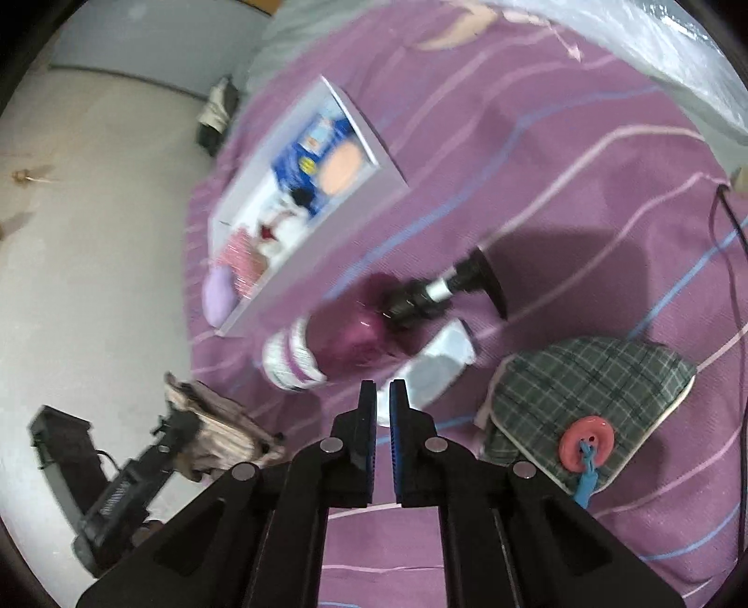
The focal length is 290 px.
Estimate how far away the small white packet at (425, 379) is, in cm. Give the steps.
Actual size ≈ 2.6 cm
Endpoints: (408, 361), (440, 395)
Apparent size = sqrt((440 - 408)^2 + (395 - 361)^2) = 47 px
Distance from the camera = focal length * actual size / apparent size = 290 * 2.6 / 47 = 16.0 cm
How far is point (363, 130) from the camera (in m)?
0.192
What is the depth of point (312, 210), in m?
0.252
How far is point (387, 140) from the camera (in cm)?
21.3
